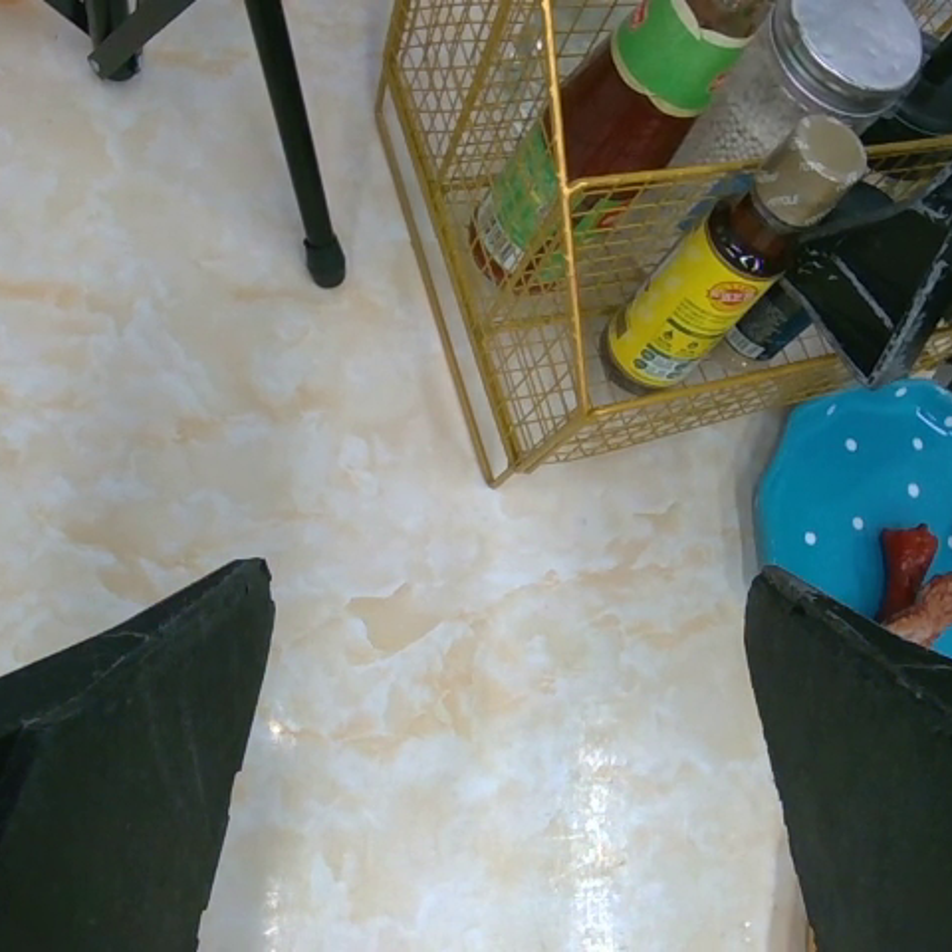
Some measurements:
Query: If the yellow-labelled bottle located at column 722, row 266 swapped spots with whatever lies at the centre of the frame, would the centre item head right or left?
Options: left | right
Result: right
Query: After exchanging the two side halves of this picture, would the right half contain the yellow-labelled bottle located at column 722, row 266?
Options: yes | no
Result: no
